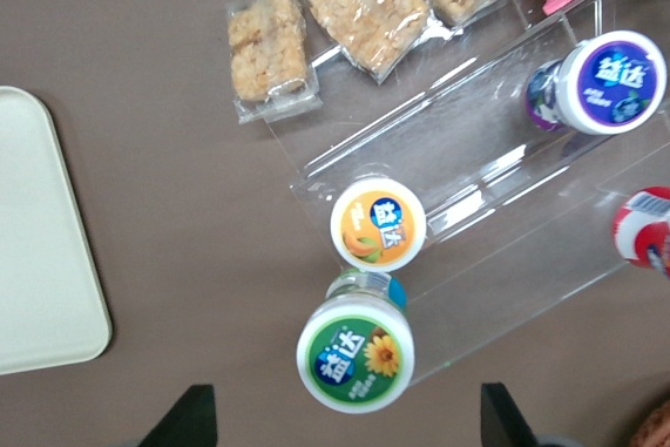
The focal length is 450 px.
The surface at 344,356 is 0.230m above the work surface.
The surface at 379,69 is 0.050m above the work surface.
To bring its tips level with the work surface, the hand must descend 0.283m.
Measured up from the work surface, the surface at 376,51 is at 0.051m.
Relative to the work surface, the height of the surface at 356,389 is 0.230m.
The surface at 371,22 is 0.042m above the work surface.
